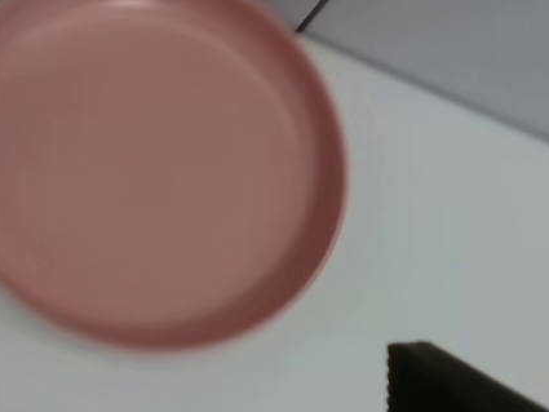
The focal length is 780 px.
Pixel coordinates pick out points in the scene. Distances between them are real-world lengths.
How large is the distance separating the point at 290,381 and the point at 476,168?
179 millimetres

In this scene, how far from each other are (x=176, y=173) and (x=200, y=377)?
0.364 ft

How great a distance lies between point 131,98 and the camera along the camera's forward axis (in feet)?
1.415

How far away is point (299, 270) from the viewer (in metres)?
0.432

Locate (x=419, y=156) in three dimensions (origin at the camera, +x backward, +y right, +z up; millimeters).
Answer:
(-485, 87, 30)

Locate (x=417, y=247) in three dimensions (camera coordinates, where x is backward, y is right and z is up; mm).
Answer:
(-469, 84, -24)

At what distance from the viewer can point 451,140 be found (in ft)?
1.625

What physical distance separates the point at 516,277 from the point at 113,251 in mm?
243

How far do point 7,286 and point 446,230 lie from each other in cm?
25.4

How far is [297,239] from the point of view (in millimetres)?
439

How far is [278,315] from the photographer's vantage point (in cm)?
41.8

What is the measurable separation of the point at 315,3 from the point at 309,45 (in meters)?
0.030

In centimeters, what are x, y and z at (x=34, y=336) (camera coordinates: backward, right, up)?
(-38.7, -12.0, -6.5)

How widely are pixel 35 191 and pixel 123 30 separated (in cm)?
10.5

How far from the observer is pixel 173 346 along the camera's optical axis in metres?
0.404

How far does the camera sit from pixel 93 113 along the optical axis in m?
0.422

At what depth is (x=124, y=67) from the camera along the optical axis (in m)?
0.434

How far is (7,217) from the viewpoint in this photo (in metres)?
0.392
